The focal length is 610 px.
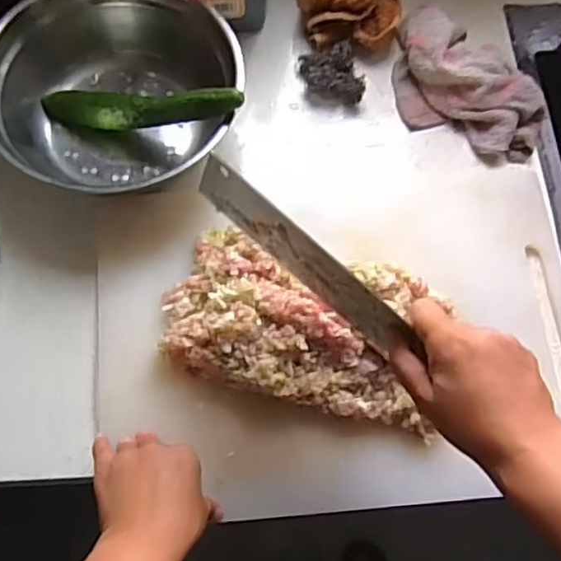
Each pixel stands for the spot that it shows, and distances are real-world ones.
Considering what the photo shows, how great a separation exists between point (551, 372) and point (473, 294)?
4.30 inches

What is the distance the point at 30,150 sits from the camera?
2.103 feet

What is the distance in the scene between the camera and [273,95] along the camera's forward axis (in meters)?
0.72

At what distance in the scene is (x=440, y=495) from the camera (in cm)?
55.2

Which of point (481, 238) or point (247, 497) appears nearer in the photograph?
point (247, 497)

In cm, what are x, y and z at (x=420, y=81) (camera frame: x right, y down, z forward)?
(16.2, -22.9, 73.2)

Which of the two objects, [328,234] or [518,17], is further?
[518,17]

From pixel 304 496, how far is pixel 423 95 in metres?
0.48

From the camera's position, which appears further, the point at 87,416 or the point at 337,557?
the point at 337,557

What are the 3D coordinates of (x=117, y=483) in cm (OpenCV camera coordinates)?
(-12.1, 15.0, 44.1)

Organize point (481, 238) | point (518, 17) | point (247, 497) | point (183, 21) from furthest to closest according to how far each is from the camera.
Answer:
1. point (518, 17)
2. point (481, 238)
3. point (183, 21)
4. point (247, 497)

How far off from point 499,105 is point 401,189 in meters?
0.14

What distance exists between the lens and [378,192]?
69.2 cm

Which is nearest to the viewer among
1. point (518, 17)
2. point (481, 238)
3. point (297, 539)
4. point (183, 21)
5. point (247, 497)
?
point (247, 497)

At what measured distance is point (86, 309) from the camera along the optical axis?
1.998ft

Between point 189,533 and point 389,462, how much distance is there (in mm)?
214

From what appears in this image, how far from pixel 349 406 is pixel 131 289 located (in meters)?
0.25

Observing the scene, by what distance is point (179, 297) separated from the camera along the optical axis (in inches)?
23.25

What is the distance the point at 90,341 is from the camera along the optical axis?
23.13 inches

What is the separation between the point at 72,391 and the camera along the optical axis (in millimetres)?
571

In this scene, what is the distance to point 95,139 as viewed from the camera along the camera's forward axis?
69.8 cm

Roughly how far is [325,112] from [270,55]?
0.10 metres

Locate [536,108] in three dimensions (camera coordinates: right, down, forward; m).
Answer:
(0.289, -0.194, 0.718)
